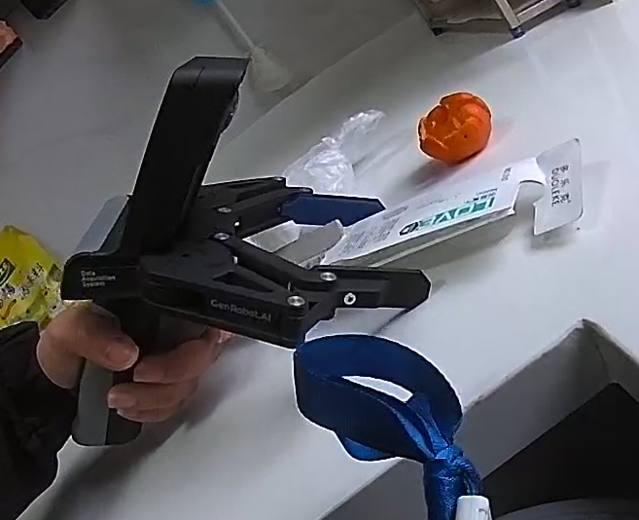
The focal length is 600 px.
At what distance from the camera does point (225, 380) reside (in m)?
0.35

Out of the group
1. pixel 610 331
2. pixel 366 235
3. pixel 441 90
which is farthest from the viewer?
pixel 441 90

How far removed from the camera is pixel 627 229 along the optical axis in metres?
0.23

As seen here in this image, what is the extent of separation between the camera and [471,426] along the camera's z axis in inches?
8.21

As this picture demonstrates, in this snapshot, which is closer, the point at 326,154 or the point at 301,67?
the point at 326,154

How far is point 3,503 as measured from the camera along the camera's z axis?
12.22 inches

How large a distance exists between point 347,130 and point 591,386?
0.27m

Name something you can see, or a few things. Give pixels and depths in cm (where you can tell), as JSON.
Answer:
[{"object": "yellow pouch", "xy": [15, 278], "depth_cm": 72.5}, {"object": "peel", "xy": [457, 128], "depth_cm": 35.3}, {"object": "blue strap", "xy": [384, 395]}, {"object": "box", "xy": [462, 220], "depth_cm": 26.3}]

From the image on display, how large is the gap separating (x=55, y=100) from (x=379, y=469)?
0.66 meters

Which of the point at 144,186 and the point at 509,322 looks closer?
the point at 509,322

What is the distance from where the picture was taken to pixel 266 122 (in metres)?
0.73

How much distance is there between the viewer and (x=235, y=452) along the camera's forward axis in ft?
0.93

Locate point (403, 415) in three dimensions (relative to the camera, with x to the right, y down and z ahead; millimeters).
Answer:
(19, 36, 135)

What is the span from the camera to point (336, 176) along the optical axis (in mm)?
407

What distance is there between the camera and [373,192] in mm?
414

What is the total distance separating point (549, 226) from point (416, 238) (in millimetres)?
61

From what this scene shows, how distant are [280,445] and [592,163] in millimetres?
205

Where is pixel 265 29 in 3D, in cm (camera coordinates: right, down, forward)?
(-7.8, -28.3, 69.4)
